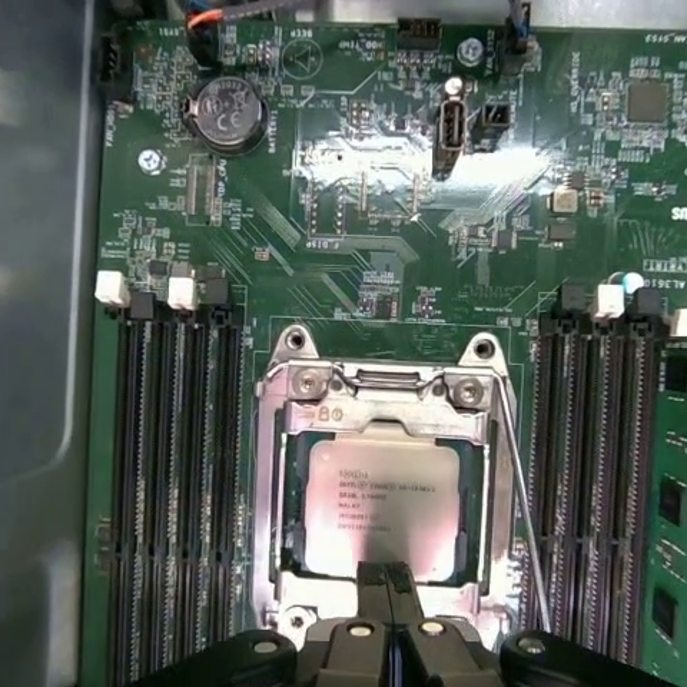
Q1. To grasp the chip @ x=646, y=99, what opening width is needed? Reply in plain English.
A1. Around 11 mm, I'd say.

Q2. Guess how far the chip @ x=646, y=99 is from the lens. Reply in plain English.
A2. About 164 mm.

